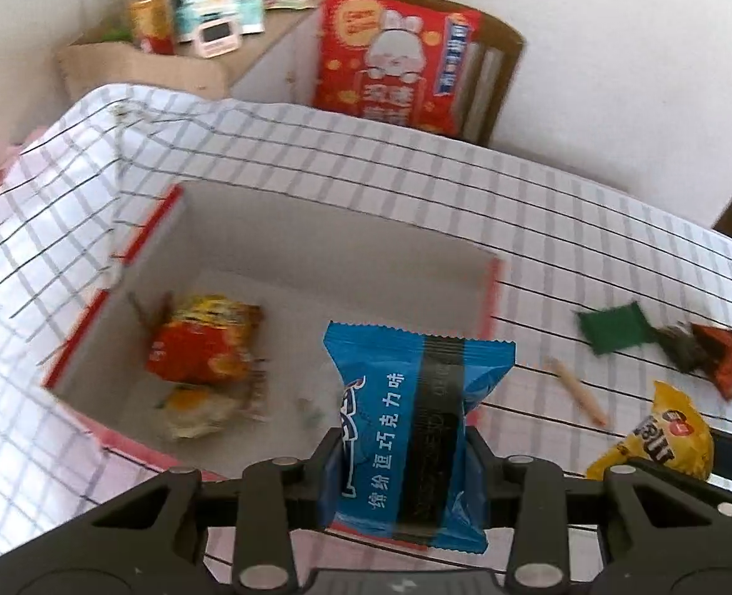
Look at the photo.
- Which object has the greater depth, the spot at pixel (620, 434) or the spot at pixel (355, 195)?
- the spot at pixel (355, 195)
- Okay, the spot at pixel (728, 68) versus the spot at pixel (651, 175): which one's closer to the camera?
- the spot at pixel (728, 68)
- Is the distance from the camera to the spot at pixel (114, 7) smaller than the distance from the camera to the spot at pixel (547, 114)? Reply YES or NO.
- YES
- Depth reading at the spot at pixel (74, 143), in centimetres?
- about 51.0 centimetres
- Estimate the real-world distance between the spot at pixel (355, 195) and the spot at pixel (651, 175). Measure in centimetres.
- about 108.2 centimetres
